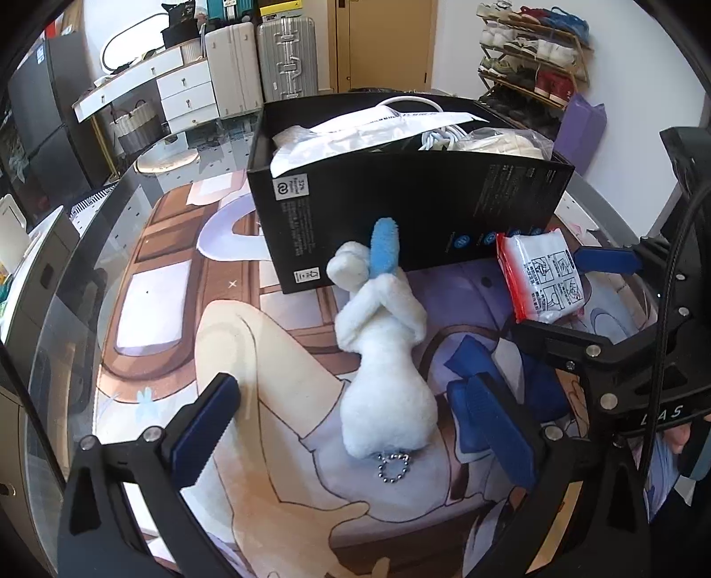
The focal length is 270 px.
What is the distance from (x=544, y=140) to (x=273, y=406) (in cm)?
20.0

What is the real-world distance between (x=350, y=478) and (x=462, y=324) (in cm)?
9.3

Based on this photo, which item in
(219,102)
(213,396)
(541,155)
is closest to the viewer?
(213,396)

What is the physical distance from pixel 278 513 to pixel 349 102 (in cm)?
24.5

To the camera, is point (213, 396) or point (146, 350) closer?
point (213, 396)

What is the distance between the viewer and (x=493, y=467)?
0.09 m

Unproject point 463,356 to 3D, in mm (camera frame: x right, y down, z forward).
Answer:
(54, 30, 124)

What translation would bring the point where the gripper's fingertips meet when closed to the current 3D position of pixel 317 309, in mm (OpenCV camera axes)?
(-18, -28, 10)

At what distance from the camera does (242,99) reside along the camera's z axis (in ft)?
4.15

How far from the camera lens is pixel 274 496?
87mm

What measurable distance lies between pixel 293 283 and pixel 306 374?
0.05 meters

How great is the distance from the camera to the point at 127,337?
0.13 meters

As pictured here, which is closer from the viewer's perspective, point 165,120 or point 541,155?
point 541,155

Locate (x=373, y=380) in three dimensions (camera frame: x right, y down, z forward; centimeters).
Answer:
(0.7, 3.1, 9.7)

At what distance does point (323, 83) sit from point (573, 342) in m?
2.39

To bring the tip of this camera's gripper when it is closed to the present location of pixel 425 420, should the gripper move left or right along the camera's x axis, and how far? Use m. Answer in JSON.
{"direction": "right", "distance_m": 0.026}

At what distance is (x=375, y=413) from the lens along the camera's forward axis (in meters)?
0.09

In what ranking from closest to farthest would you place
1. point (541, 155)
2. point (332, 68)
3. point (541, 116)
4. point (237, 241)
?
point (541, 155), point (237, 241), point (541, 116), point (332, 68)

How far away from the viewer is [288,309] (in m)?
0.14

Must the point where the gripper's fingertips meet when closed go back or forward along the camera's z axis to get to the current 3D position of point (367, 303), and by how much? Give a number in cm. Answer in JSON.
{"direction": "back", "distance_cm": 2.6}

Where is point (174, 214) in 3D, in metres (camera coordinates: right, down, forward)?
(-0.158, -0.071, 0.195)

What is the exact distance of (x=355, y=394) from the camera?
9.7cm

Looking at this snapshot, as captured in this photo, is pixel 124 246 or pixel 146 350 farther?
pixel 124 246

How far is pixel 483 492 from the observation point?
0.279 ft

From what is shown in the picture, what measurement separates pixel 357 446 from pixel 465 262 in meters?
0.12

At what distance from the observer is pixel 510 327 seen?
13.3 centimetres

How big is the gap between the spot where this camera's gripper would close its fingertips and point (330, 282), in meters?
0.05
